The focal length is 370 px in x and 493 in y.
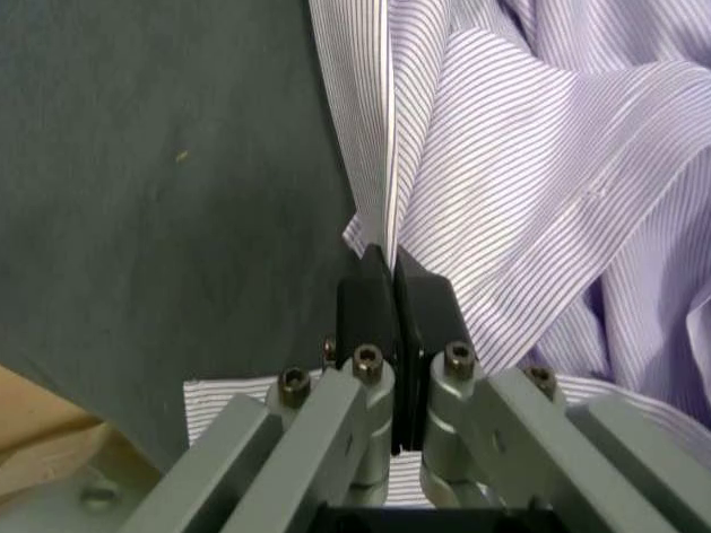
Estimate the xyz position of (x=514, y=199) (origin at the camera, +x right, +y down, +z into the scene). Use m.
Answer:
(0.072, -0.022, 0.165)

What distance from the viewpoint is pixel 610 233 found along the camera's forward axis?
0.159 meters

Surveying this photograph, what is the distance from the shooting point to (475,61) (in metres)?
0.164

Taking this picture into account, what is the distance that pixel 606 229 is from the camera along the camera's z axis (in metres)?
0.160

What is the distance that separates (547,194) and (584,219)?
0.68 inches

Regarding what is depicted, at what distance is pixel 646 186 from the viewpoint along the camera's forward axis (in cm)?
15.7

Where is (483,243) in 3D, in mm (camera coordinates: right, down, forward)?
(56, -7, 162)

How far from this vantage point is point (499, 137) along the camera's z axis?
0.165 metres

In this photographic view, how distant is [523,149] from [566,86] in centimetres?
3.5

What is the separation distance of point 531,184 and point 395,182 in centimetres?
7.5

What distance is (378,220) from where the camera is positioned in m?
0.147

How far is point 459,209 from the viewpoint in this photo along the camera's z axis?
0.532ft

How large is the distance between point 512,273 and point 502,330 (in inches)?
0.76

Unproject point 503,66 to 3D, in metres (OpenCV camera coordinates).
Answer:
(0.067, -0.068, 0.168)

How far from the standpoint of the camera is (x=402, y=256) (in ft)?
0.432

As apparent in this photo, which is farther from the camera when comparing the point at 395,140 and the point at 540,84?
the point at 540,84

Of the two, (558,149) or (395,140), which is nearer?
(395,140)

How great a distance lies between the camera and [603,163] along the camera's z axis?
0.164 m

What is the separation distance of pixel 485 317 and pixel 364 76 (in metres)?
0.091

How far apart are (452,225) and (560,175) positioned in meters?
0.054
